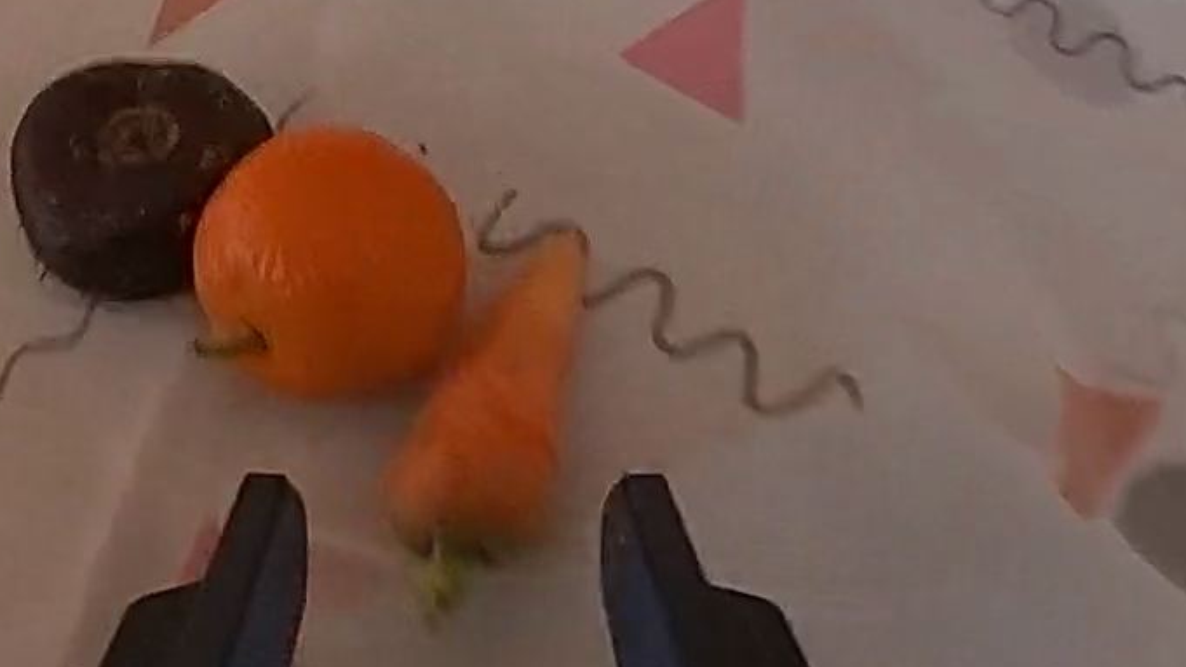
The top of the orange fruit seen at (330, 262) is 1.2 inches above the table.
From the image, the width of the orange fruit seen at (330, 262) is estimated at 1.5 inches.
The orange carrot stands 0.7 inches high.
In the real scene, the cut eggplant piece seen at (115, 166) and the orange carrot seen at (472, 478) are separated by 3.0 inches, point to point.
